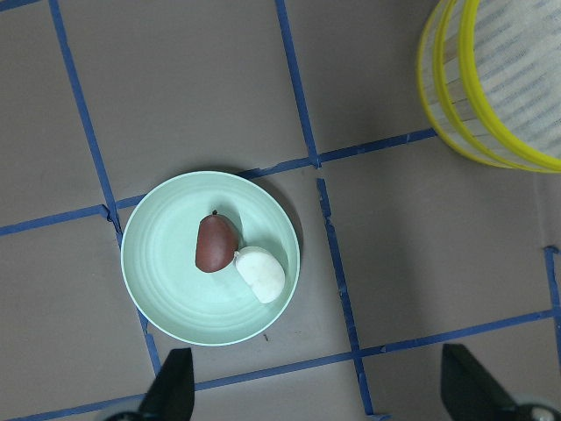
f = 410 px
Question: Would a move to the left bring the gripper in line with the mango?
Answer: yes

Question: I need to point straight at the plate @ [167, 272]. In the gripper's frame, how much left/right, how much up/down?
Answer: left 14.9 cm / down 4.8 cm

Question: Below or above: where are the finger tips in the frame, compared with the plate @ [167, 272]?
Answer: below

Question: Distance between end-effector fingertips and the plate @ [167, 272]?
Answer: 35.3 cm

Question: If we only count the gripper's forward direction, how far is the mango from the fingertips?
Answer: 27.3 cm

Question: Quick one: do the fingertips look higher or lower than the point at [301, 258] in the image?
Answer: lower

